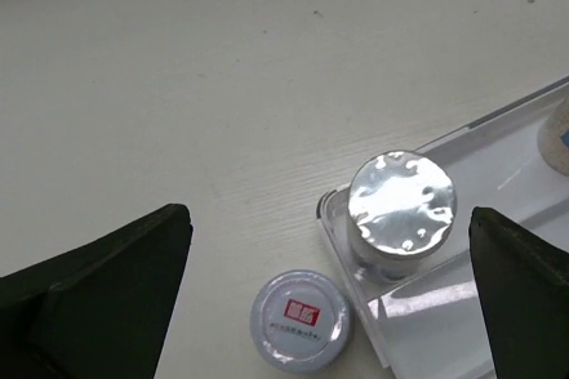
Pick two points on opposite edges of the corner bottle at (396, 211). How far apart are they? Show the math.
Real span ≈ 5.6 cm
Endpoints: (349, 188), (446, 237)
Apparent span = √((446 - 349)² + (237 - 188)²) = 109 px
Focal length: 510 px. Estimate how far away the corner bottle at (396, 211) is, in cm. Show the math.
Depth = focal length · real span / apparent span = 510 · 5.6 / 109 = 26.2 cm
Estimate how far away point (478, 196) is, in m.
0.42
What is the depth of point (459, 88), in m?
0.46
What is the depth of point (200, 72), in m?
0.48
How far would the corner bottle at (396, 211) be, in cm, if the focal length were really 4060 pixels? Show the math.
Depth = focal length · real span / apparent span = 4060 · 5.6 / 109 = 208.6 cm
